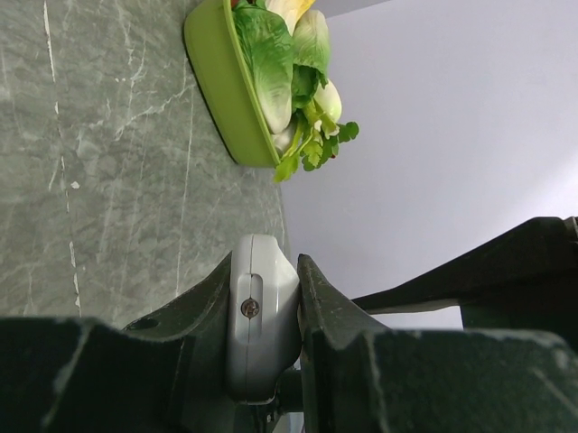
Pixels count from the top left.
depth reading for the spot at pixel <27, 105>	23.1 centimetres
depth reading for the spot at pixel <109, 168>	29.5 centimetres
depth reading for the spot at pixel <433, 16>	78.4 centimetres
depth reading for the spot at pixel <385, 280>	80.6 centimetres
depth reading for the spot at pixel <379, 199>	80.9 centimetres
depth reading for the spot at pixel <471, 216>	76.0 centimetres
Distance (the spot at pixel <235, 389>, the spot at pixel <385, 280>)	75.5 centimetres
